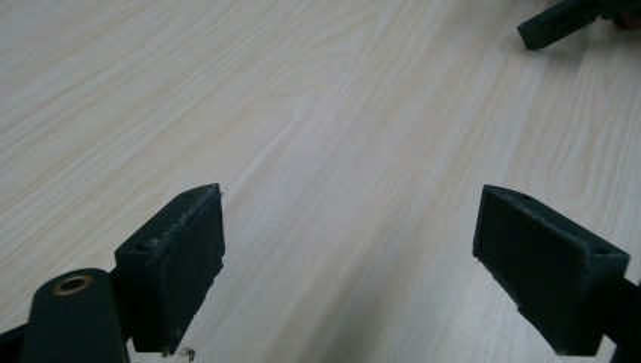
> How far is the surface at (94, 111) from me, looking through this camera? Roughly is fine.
about 8 inches
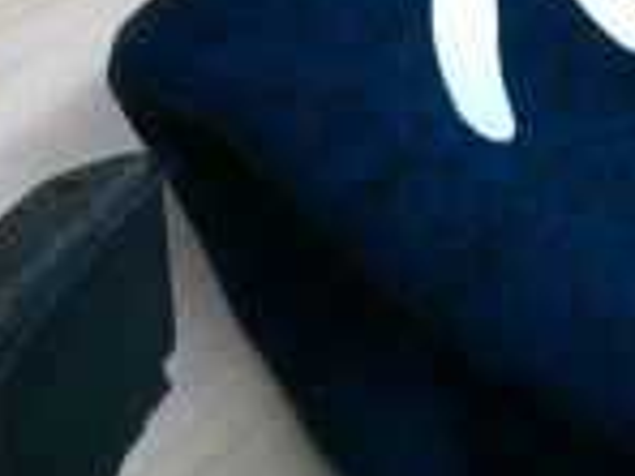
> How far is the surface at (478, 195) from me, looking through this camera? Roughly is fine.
about 4 inches
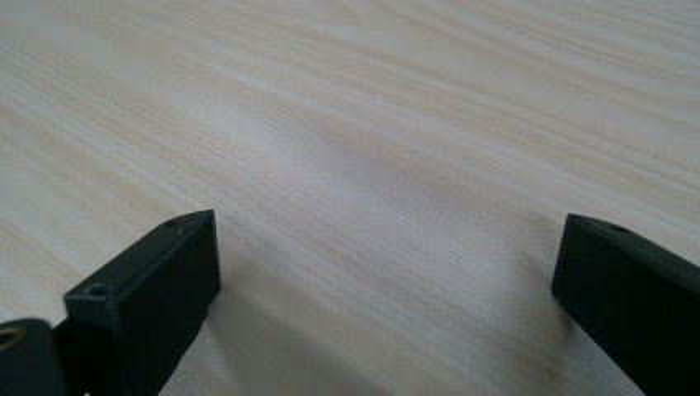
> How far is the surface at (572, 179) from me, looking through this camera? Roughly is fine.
about 5 inches
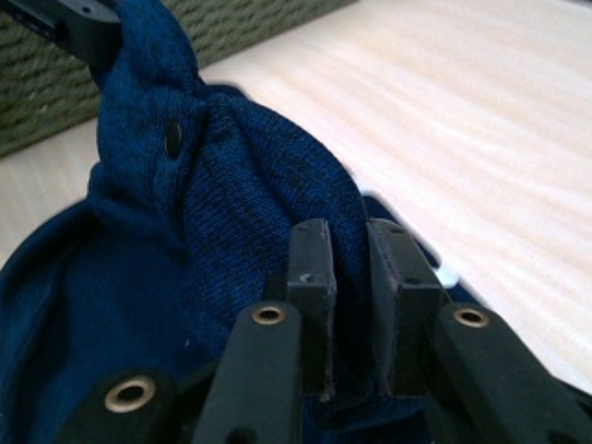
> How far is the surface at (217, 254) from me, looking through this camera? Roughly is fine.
about 4 inches
